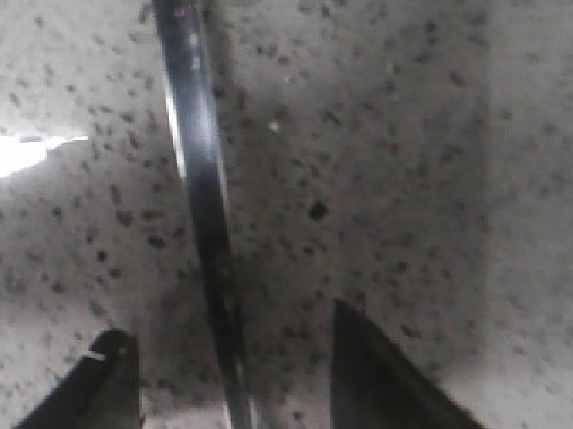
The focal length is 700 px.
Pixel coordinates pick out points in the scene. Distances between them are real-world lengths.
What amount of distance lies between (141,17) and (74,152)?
0.025 metres

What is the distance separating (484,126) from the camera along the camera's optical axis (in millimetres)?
128

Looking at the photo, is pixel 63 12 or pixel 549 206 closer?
pixel 63 12

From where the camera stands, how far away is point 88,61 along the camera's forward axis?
4.41 inches

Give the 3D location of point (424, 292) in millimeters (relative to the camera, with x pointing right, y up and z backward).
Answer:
(26, -15, -137)

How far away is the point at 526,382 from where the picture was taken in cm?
14.7

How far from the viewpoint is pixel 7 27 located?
108mm

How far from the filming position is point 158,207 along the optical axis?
0.122 m

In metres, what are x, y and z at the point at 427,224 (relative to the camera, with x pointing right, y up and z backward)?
(0.026, -0.002, -0.132)

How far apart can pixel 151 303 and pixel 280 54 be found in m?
0.051

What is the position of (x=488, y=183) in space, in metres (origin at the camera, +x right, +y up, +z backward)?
(0.037, 0.006, -0.132)

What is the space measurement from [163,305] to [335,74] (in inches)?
2.05

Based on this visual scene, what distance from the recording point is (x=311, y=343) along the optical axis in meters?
0.136

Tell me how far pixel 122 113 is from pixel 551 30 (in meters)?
0.075

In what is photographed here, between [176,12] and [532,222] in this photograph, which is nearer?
[176,12]

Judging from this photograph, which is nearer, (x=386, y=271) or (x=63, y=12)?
(x=63, y=12)

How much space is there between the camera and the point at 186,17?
0.112 metres

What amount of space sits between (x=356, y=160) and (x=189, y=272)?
36 millimetres

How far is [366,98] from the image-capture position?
12.2 centimetres

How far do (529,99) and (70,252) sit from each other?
0.282 feet

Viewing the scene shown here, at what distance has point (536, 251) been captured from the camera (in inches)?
5.43
